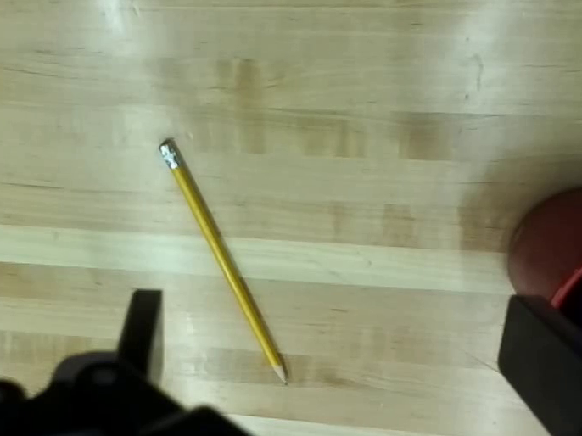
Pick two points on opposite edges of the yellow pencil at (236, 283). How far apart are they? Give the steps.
Actual size ~ 17.5 cm
Opposite edges: (163, 141), (287, 381)
Size in the image = sqrt((287 - 163)**2 + (381 - 141)**2) = 270 px
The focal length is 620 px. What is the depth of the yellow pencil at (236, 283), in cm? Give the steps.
Depth = focal length * actual size / size in the image = 620 * 17.5 / 270 = 40.2 cm
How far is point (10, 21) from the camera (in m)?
0.34
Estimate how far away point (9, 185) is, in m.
0.39
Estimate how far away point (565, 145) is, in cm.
32.9
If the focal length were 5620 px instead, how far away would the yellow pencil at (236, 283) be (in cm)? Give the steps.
Depth = focal length * actual size / size in the image = 5620 * 17.5 / 270 = 364.3 cm
